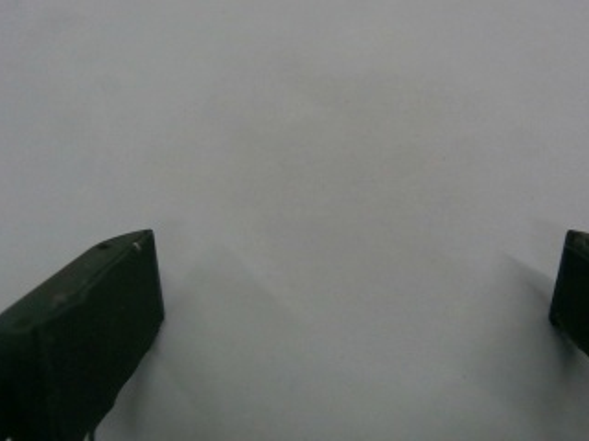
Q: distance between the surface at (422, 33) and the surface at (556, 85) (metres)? ~0.047 metres.
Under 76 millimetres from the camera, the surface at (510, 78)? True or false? False.
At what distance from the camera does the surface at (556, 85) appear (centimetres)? ~12.2 centimetres.
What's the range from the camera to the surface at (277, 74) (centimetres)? ~13.0 centimetres.
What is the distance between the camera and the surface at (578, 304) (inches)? ~2.9 inches.
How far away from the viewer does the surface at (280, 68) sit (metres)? ~0.131 metres.
